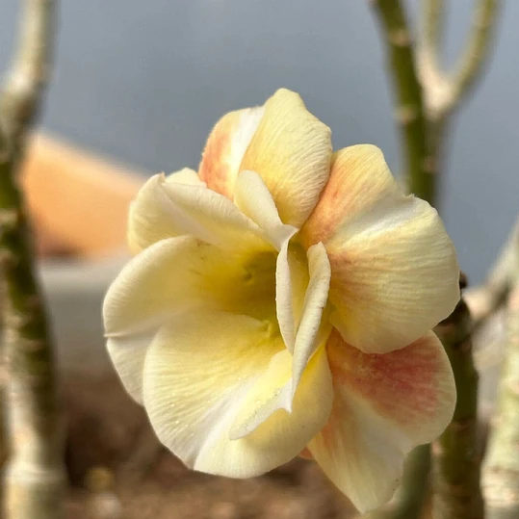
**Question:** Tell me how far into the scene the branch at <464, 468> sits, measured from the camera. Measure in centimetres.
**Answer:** about 20.5 cm

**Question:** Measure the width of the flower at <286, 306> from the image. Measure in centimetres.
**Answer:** about 5.8 cm

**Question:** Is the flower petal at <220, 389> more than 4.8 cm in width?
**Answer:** no

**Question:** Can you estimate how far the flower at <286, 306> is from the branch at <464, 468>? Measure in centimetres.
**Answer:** about 5.7 cm

